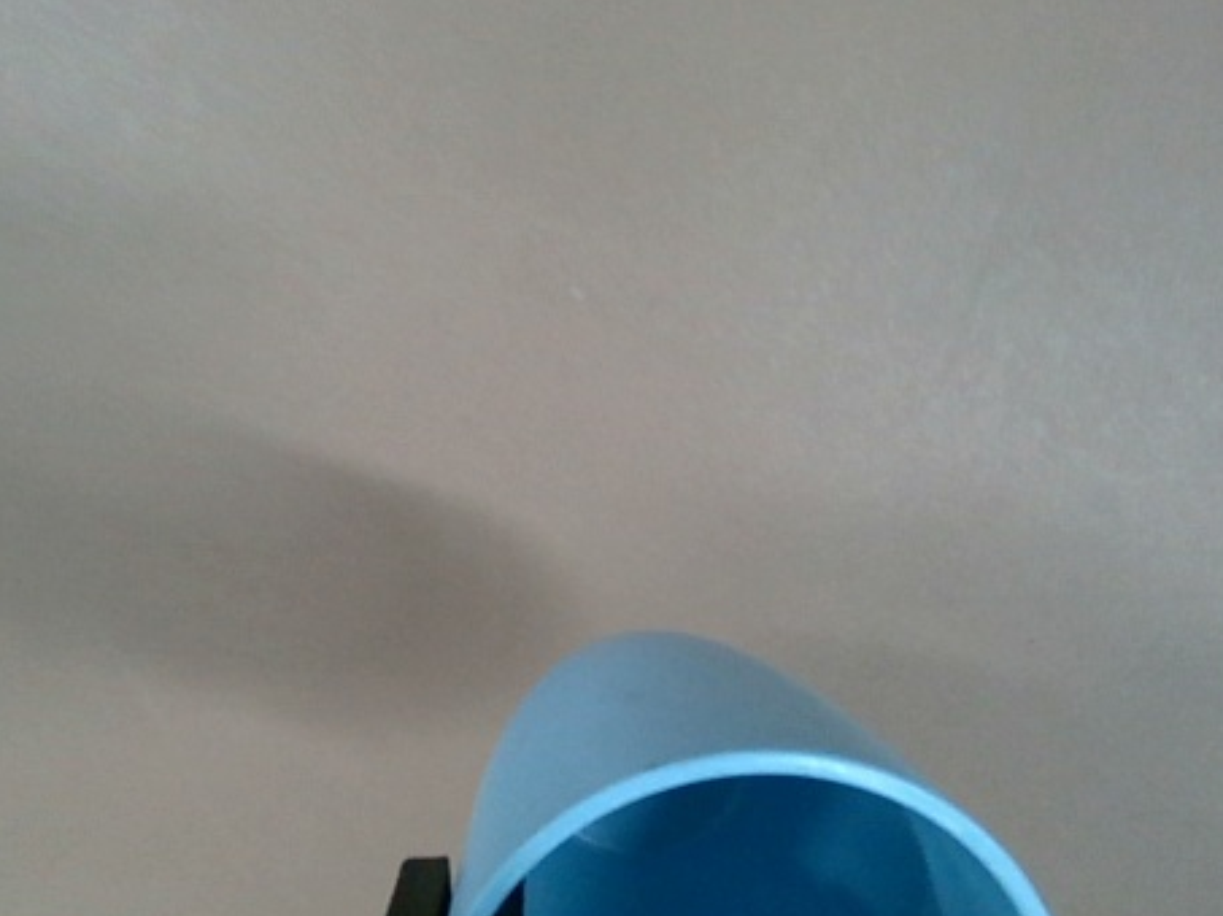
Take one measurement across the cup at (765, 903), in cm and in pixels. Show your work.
Actual size: about 6.9 cm
Edge pixels: (454, 899), (1045, 907)
Apparent size = sqrt((1045 - 454)^2 + (907 - 899)^2) = 591 px
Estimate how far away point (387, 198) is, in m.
0.279
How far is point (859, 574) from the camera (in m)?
0.303
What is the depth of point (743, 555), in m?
0.302
